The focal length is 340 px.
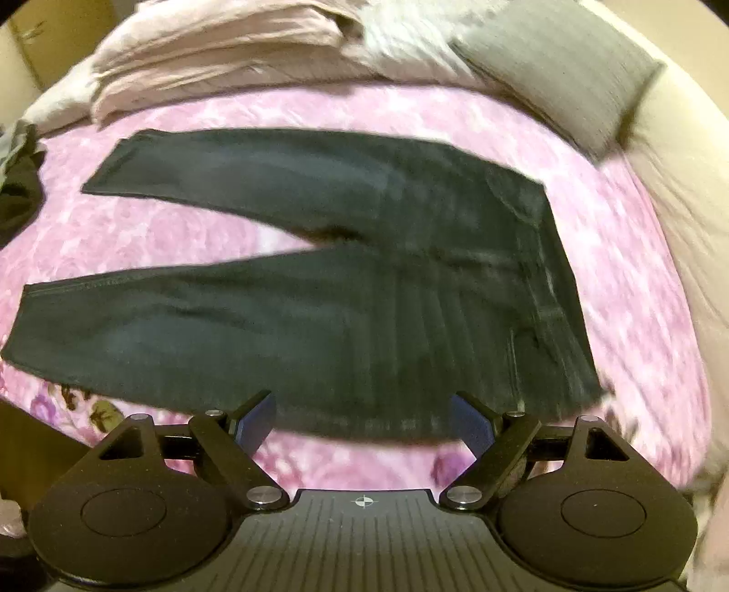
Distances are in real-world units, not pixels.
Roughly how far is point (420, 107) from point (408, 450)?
0.640 metres

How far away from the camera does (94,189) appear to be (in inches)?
23.21

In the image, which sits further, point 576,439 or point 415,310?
point 415,310

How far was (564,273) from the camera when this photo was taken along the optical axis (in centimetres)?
41.8

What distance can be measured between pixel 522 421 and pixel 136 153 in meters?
0.846

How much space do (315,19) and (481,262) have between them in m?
0.590

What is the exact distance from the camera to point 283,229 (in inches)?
19.40

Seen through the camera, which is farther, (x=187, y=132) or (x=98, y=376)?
(x=187, y=132)

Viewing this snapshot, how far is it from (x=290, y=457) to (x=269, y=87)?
783 millimetres

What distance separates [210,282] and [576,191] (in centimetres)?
64.1

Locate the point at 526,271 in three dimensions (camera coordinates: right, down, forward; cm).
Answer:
(24.2, -5.2, 41.7)

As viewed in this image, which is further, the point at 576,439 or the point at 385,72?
the point at 385,72

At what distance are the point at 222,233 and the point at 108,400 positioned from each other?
0.303 metres

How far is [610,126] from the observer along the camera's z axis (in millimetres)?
478

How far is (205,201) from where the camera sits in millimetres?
530

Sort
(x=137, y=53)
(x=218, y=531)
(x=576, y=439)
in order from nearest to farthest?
(x=218, y=531) → (x=576, y=439) → (x=137, y=53)

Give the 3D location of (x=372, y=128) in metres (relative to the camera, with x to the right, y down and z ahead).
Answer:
(0.051, -0.348, 0.591)

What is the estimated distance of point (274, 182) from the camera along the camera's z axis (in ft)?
1.758

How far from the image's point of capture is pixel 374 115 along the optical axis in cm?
60.9

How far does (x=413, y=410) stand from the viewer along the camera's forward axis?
346 millimetres

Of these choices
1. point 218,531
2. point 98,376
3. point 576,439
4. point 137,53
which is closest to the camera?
point 218,531

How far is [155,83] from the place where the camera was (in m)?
0.644

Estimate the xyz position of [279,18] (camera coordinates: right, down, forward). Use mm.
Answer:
(-140, -609, 512)
